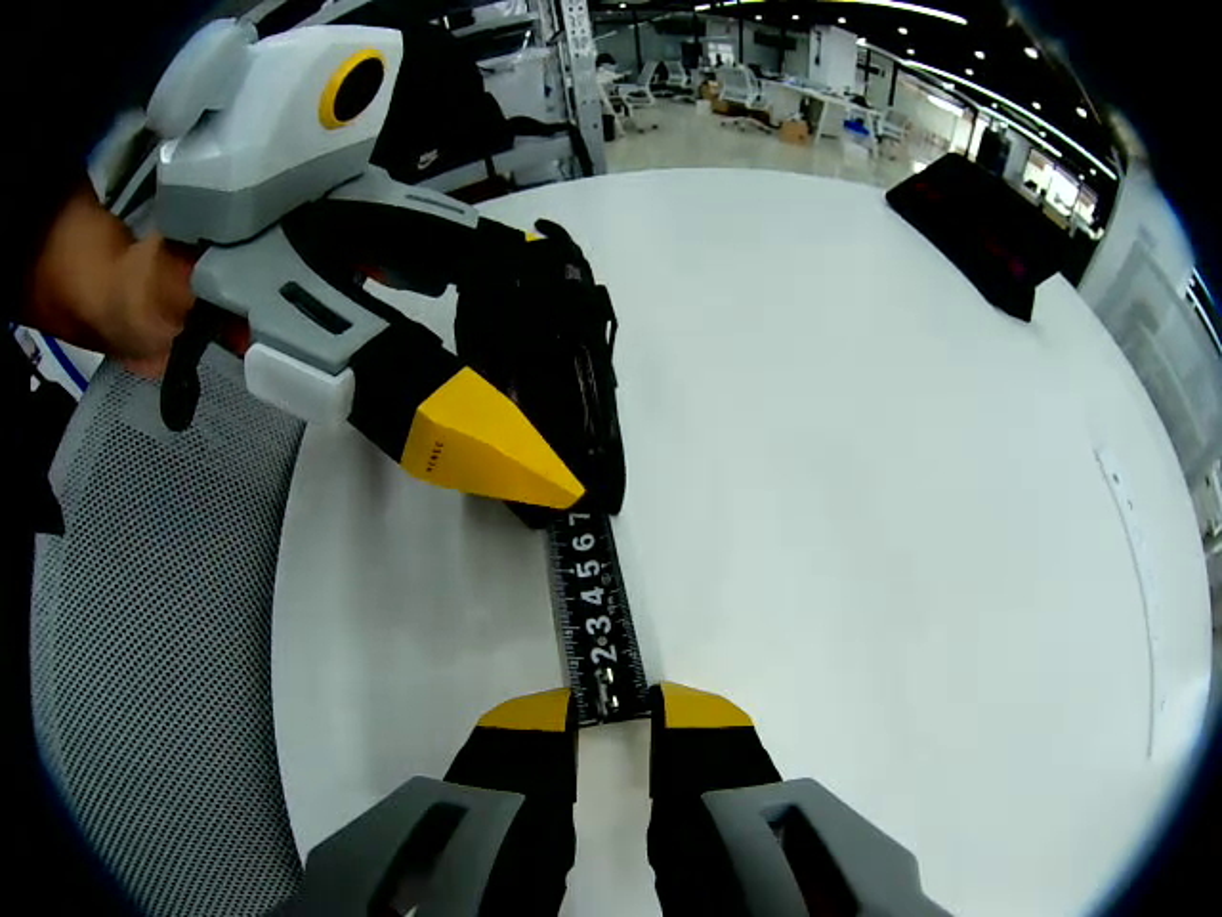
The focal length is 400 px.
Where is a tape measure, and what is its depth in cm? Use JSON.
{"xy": [596, 631], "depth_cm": 11.4}
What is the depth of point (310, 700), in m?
0.126
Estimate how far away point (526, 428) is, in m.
0.104
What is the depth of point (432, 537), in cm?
16.2
